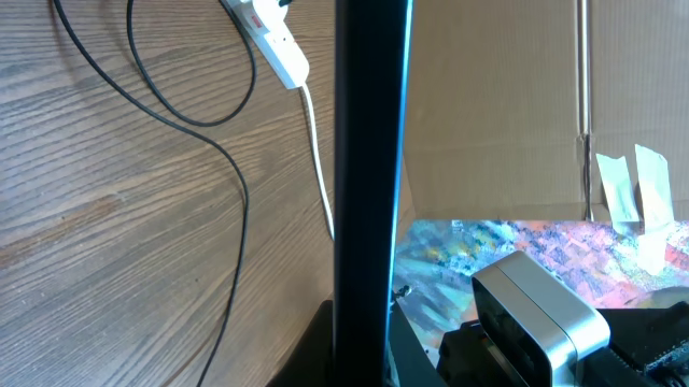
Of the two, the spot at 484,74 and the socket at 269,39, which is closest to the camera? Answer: the socket at 269,39
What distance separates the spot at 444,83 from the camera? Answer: 88.3 centimeters
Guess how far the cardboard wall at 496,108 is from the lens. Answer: 85.2 centimeters
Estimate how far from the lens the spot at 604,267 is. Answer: 91.2 centimeters
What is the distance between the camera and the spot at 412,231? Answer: 112.9 centimeters
